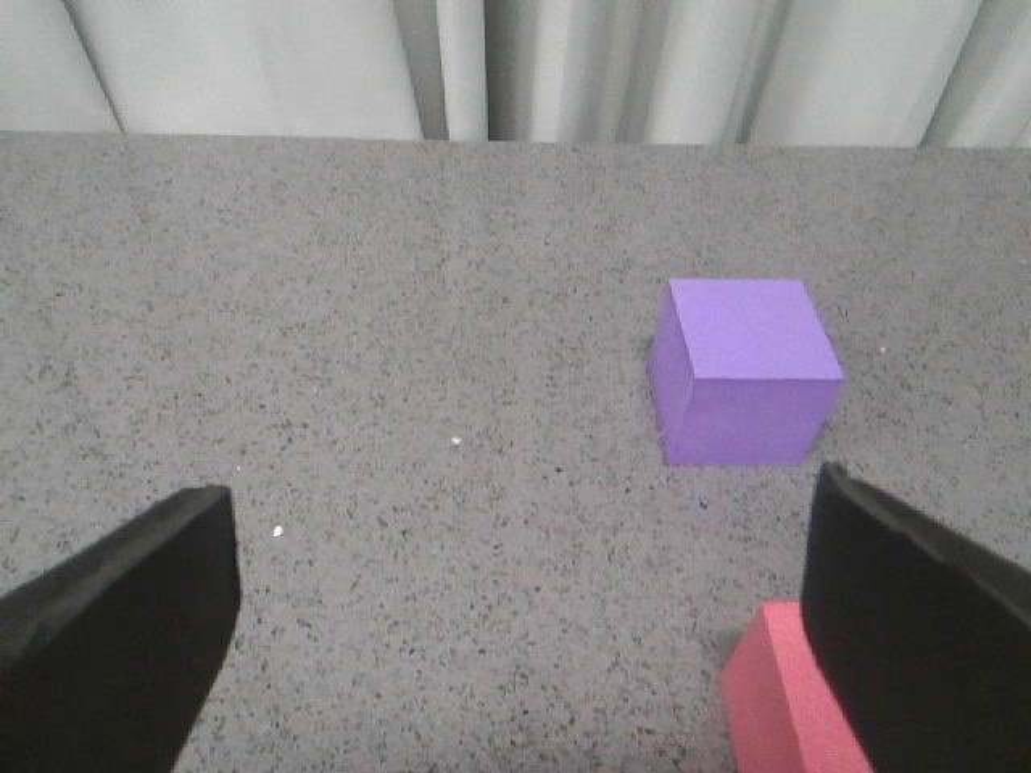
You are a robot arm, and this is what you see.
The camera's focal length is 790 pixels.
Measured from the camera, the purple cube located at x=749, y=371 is 31.6 centimeters away.
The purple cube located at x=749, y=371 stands 6.1 centimeters high.
